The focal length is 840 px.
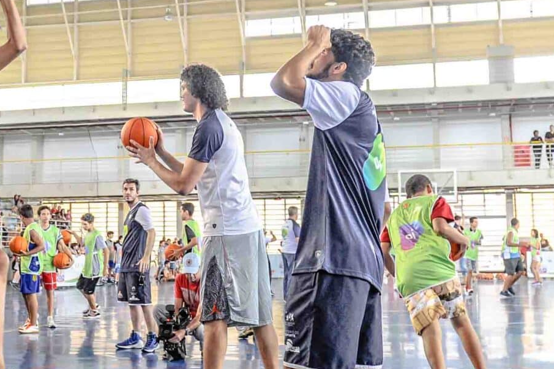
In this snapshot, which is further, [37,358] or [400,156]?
[400,156]

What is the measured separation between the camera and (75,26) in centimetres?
3238

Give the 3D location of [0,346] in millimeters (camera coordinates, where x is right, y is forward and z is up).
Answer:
(-1160, 3498, -677)

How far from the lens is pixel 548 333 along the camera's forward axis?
39.1 ft

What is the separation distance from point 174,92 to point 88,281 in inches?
710

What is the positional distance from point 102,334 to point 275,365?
6399mm

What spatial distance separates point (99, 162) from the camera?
33.3 metres

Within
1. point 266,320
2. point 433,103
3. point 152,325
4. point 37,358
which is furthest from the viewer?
point 433,103

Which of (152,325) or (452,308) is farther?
(152,325)

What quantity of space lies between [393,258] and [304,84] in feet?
12.3

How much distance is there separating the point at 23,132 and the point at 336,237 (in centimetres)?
3211

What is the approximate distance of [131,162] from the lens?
1290 inches

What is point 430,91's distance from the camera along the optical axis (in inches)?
1175

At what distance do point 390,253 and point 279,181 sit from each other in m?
24.2

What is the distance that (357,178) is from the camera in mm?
3848

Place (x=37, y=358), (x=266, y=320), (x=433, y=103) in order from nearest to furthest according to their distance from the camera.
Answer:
(x=266, y=320) < (x=37, y=358) < (x=433, y=103)

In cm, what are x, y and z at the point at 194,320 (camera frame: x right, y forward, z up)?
(-90, 919, -146)

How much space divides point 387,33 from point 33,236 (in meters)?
22.5

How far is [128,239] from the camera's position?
988cm

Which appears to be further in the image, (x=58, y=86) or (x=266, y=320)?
(x=58, y=86)

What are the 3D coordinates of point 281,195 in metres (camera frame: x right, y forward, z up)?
(0.15, 31.16, -0.37)

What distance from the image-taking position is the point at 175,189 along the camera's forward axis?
473cm

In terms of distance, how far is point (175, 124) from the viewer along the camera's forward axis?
32505mm
